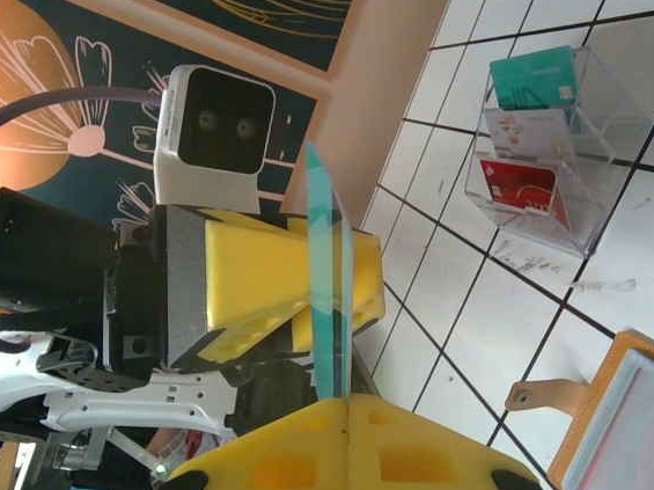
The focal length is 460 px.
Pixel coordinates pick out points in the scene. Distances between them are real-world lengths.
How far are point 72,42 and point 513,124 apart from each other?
585 mm

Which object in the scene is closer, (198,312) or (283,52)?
(198,312)

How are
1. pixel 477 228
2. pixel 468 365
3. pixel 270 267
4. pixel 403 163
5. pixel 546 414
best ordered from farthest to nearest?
pixel 403 163, pixel 477 228, pixel 468 365, pixel 546 414, pixel 270 267

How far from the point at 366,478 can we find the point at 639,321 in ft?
0.853

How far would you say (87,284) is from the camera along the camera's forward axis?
22.7 centimetres

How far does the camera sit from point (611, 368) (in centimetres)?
25.5

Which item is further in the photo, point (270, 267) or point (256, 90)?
point (256, 90)

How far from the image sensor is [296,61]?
26.74 inches

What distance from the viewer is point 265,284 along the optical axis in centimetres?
13.5

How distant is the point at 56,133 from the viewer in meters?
0.637

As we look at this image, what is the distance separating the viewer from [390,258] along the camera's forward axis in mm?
573

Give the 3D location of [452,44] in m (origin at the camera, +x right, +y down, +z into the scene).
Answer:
(0.157, -0.250, 0.570)

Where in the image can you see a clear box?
(588, 197)

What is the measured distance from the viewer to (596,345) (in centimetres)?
27.5

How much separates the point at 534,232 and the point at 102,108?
0.584m

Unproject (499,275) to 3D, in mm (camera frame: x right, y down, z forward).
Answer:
(143, 25, 376)

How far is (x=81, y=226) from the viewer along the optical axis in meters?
0.232

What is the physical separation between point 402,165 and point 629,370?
1.366 feet
